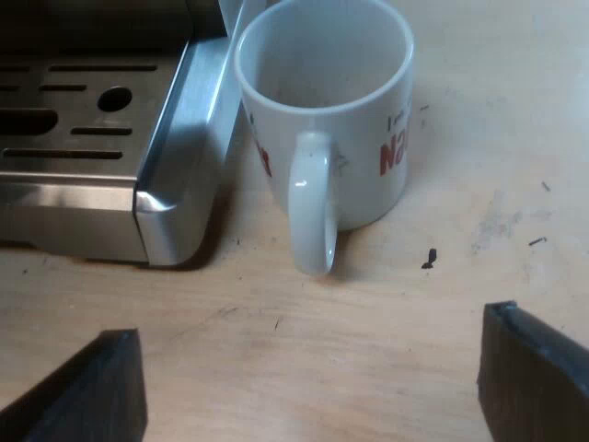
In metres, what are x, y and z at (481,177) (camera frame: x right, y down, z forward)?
(0.103, -0.031, 0.325)

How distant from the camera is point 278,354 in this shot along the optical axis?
279 millimetres

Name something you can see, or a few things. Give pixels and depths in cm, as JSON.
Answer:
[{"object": "drip tray", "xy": [138, 118], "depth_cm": 29.8}, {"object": "mug", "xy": [359, 175], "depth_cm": 27.3}]

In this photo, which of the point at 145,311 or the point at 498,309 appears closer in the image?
the point at 498,309

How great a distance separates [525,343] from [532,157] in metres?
0.264

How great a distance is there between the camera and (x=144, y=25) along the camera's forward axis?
333 millimetres

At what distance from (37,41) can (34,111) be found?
0.202 feet

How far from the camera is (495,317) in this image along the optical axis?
0.103 m

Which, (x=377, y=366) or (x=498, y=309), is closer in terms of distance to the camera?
(x=498, y=309)

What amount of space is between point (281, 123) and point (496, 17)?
0.773 ft

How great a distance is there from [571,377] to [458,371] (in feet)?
0.639

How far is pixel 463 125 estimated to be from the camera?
0.348m

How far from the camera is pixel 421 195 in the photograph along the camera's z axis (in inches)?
12.71

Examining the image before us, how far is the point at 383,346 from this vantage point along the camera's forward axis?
27.5 cm

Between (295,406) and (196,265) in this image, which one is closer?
(295,406)

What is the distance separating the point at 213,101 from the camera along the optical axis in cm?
30.8

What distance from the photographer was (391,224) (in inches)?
12.37

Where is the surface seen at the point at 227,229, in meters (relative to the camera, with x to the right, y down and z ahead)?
(-0.043, -0.001, 0.324)
